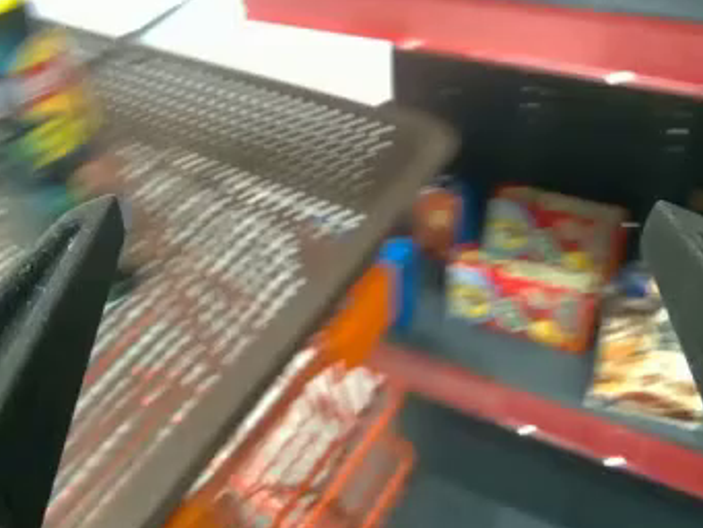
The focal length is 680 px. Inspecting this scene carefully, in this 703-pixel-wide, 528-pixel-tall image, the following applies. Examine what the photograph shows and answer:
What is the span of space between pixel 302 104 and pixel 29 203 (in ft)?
0.597

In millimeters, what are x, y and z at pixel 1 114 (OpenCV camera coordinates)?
(-157, -67, 303)

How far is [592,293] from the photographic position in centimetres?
62.0

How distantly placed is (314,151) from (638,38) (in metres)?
0.205

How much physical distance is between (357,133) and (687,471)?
396mm

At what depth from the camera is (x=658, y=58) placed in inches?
15.78

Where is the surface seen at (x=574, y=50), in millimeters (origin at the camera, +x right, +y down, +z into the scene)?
(136, -130, 418)

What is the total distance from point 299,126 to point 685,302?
0.360 metres

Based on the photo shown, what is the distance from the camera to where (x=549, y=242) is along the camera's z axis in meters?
0.658

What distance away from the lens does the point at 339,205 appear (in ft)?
1.490

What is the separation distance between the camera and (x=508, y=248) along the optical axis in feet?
2.232

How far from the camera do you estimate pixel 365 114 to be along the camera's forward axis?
0.428 metres

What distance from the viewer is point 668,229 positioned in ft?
0.397

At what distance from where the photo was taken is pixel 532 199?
0.644 metres

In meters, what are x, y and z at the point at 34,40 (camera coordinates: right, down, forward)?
(-0.140, -0.099, 0.298)

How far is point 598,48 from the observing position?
412mm
